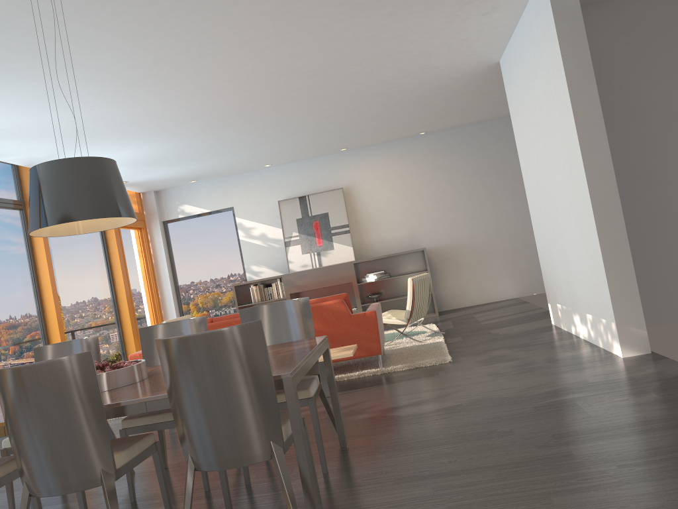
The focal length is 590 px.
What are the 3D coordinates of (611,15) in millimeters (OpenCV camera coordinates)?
(2620, -2246, 5646)

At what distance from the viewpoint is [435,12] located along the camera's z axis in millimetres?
5148

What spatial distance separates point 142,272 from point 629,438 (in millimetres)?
9149

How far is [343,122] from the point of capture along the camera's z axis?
27.7 feet

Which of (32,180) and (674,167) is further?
(674,167)

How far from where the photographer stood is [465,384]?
15.5 feet

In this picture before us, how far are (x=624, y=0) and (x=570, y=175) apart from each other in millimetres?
1991

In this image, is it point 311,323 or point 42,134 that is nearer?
point 311,323

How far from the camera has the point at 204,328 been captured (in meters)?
3.90

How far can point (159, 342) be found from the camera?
246 cm

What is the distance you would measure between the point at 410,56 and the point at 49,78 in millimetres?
3467

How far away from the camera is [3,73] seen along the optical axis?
4721 mm

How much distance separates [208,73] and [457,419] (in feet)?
12.6

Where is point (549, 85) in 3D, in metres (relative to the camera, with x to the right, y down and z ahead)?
(1.85, -1.44, 5.17)

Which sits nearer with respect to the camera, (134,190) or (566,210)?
(566,210)

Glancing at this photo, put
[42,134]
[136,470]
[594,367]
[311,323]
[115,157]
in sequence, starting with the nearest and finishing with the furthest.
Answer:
1. [311,323]
2. [136,470]
3. [594,367]
4. [42,134]
5. [115,157]

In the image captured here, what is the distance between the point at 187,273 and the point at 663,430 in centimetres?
926

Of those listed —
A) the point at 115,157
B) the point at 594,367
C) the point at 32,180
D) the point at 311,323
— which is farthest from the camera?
the point at 115,157

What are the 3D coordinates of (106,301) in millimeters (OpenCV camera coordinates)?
(-3695, 833, 9322)

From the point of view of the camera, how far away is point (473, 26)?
5.66 meters

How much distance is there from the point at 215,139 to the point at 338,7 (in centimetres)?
379

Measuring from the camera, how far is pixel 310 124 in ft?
27.0

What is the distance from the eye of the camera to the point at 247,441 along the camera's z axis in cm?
242
